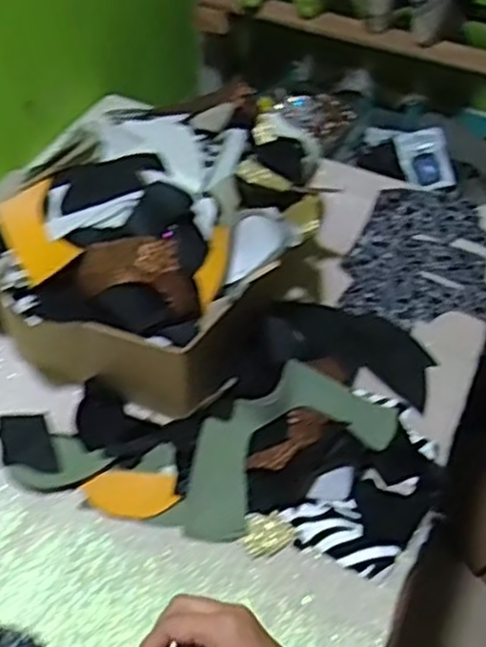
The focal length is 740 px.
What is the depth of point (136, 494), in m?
0.65
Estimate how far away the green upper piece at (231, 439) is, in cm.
68.1
